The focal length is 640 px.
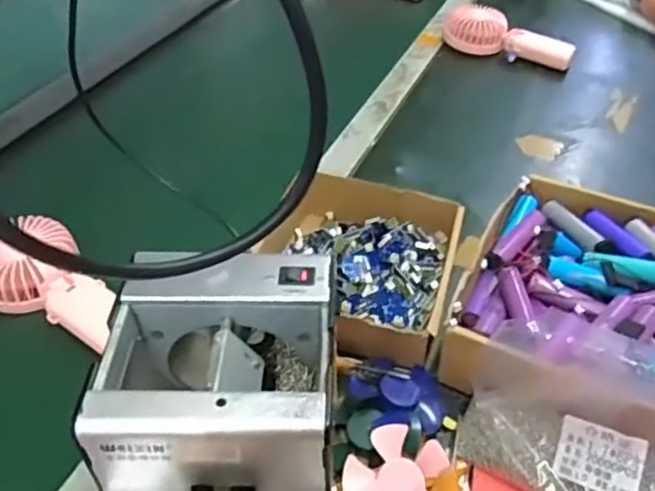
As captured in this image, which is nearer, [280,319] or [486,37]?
[280,319]

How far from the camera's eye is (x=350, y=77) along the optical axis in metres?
1.18

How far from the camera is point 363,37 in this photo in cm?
115.0

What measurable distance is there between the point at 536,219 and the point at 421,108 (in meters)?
0.30

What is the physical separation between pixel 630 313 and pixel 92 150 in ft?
2.15

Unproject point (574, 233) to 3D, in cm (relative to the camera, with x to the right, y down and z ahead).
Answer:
(21.4, -1.1, 54.5)

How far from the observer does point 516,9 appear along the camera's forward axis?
1066 millimetres

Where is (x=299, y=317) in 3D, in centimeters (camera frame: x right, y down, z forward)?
(-1.6, 4.2, 38.0)

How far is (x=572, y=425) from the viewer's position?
41.3 centimetres

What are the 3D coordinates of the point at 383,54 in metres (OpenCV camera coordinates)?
(0.104, -0.354, 1.160)

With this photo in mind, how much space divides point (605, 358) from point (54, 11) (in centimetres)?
96.7

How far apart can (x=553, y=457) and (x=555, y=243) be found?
18.0cm

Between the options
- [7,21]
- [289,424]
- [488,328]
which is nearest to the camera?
[289,424]

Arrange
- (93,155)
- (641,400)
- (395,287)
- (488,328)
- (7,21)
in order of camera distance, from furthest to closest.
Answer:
(7,21) > (93,155) > (395,287) > (488,328) > (641,400)

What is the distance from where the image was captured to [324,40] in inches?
45.37

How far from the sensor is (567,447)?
414 mm

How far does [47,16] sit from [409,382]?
866 millimetres

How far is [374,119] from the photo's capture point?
0.75 metres

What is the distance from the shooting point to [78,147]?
2.659 feet

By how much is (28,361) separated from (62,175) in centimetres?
23.5

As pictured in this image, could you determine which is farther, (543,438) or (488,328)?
(488,328)

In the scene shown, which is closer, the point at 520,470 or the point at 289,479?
the point at 289,479

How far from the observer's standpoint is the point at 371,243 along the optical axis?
22.70 inches
